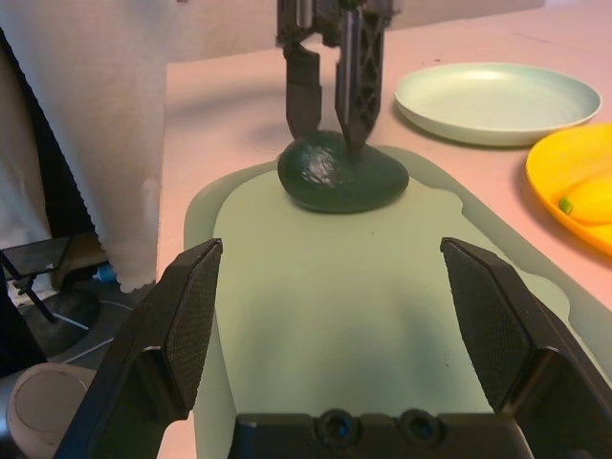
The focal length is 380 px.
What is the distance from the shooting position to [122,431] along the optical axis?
69mm

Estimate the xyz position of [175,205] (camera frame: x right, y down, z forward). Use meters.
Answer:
(-0.103, -0.019, 0.308)

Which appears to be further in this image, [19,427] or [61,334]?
[61,334]

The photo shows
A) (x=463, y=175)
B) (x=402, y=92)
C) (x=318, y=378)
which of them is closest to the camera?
(x=318, y=378)

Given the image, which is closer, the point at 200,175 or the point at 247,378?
the point at 247,378

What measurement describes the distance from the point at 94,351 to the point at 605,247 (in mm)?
974

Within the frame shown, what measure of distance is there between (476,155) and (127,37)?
2.367 ft

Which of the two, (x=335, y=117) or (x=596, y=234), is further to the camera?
(x=335, y=117)

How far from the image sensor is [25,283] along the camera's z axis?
0.823 metres

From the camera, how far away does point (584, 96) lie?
35.9cm

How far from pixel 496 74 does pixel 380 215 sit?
0.297 meters

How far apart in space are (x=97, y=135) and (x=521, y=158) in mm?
844

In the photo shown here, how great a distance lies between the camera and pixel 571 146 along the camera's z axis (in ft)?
0.995

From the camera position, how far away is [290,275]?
23.6cm

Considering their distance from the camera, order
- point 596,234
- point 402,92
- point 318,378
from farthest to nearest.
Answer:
point 402,92
point 596,234
point 318,378

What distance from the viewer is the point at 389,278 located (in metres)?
0.225

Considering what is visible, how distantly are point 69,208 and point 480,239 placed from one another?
1.072 m

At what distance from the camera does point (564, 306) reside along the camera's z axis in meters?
0.197

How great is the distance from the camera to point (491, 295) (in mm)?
94

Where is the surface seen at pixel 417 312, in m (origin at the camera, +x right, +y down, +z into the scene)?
(0.064, 0.046, 0.205)

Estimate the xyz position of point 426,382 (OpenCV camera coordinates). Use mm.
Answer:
(58, 72, 175)

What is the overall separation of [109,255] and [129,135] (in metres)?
0.354

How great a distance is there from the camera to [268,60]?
0.601m
